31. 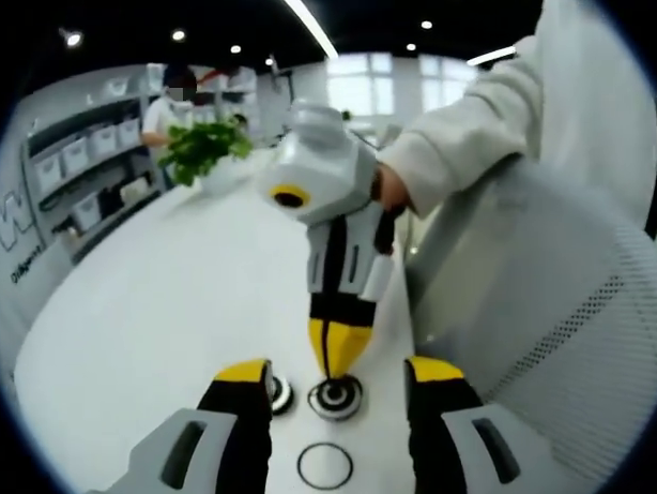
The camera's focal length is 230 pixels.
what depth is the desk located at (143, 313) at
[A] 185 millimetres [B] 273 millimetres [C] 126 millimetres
B
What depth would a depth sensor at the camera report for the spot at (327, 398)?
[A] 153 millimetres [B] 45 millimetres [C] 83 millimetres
A
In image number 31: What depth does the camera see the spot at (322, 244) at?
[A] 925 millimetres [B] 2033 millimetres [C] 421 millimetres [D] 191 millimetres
D
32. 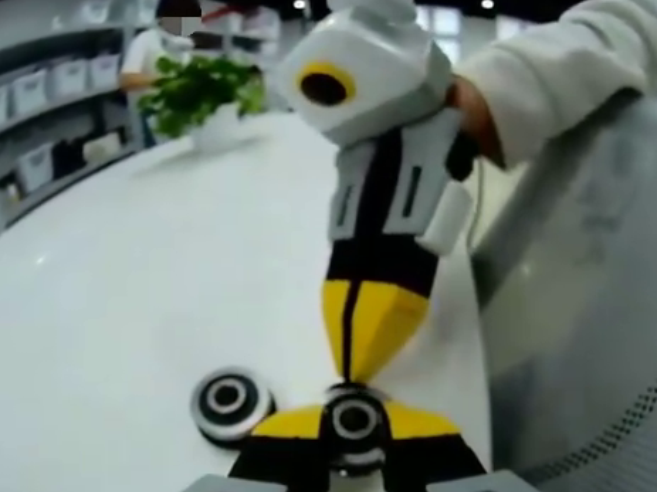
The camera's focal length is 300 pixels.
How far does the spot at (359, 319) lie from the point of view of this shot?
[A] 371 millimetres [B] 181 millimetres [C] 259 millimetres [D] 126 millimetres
D
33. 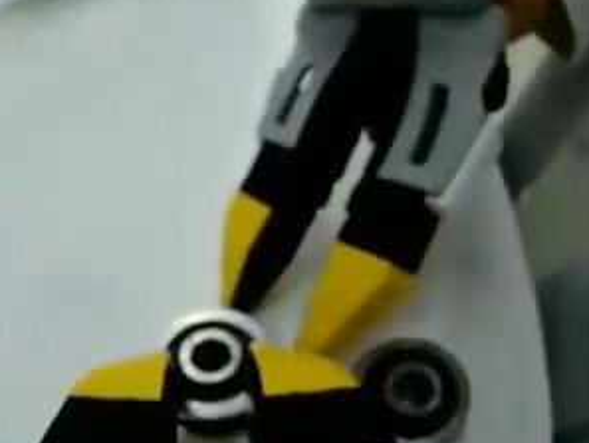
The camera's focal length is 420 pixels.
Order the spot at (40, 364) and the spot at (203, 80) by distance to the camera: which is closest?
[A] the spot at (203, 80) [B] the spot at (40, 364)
B
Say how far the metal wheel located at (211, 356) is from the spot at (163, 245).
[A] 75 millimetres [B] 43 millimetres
A
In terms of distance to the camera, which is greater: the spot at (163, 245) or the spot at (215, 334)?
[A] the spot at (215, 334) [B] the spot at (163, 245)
B
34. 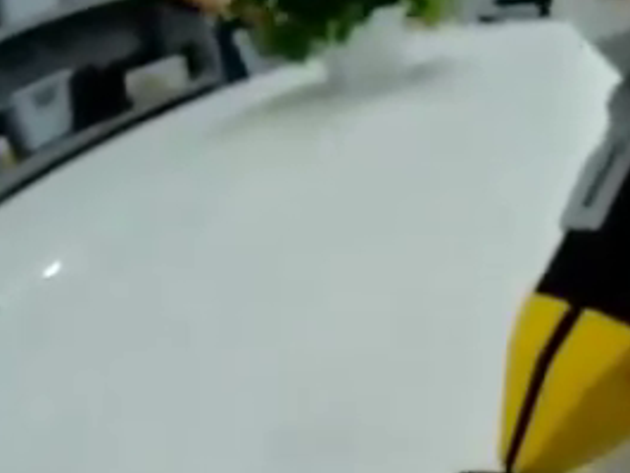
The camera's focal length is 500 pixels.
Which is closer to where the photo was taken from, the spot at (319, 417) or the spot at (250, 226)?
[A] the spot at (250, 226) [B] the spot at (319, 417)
B
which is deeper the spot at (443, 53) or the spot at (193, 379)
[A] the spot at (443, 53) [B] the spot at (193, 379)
A
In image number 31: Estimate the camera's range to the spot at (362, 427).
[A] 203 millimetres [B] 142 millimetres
B
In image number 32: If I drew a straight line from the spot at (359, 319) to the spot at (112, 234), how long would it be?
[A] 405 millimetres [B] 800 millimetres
A
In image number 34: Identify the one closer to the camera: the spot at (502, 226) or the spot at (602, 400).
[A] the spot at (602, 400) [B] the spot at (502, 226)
A
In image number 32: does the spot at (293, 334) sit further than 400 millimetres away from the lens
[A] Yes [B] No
B
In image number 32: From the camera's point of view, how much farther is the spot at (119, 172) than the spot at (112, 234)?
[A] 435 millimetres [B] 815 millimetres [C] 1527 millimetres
A
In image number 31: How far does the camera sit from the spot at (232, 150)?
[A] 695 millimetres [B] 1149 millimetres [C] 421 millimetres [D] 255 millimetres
A
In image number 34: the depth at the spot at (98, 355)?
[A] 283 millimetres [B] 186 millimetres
A
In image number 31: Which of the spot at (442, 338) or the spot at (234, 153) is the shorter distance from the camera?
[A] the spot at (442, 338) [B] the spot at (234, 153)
A
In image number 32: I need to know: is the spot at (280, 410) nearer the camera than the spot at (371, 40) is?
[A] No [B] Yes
A
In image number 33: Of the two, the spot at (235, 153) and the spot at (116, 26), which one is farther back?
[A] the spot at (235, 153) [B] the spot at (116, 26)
B
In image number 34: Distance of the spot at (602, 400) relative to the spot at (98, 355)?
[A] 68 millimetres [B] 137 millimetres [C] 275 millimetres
C
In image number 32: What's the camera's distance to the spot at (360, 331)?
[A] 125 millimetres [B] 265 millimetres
A
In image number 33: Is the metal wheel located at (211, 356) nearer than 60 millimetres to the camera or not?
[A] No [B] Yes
A
